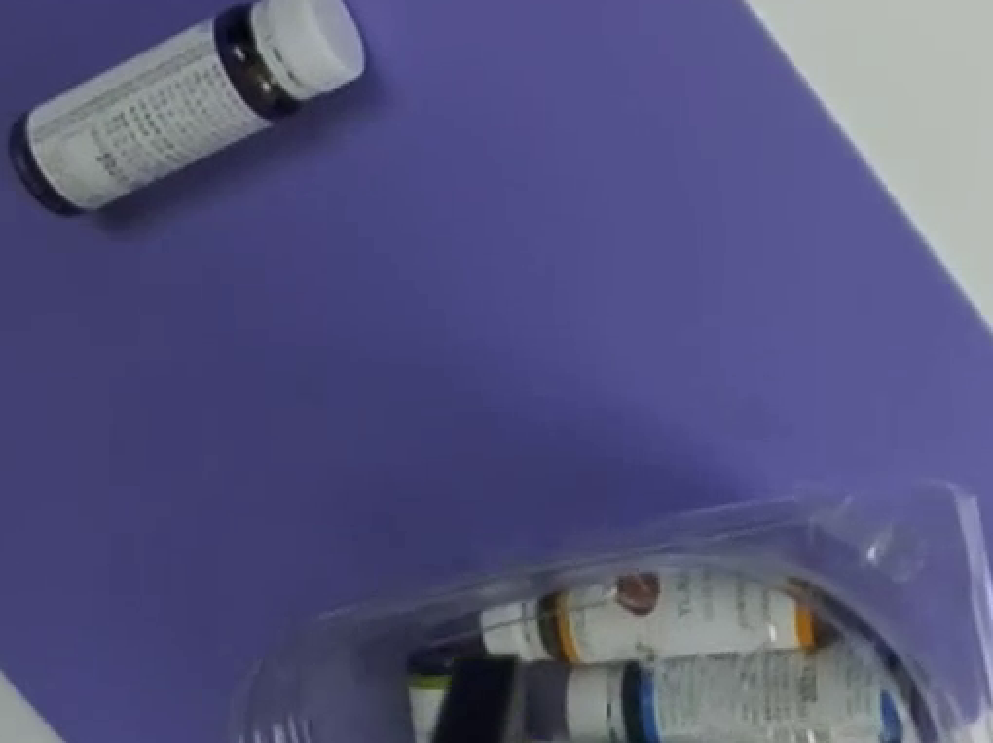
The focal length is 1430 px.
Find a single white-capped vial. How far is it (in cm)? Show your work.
Position in the image: (162, 109)
Edges: (23, 180), (352, 16)
Apparent span = sqrt((352 - 23)^2 + (180 - 16)^2) = 368 px
Real span: about 8.1 cm
Depth = focal length * real span / apparent span = 1430 * 8.1 / 368 = 31.5 cm
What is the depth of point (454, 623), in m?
0.336
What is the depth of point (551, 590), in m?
0.319
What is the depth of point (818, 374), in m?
0.315
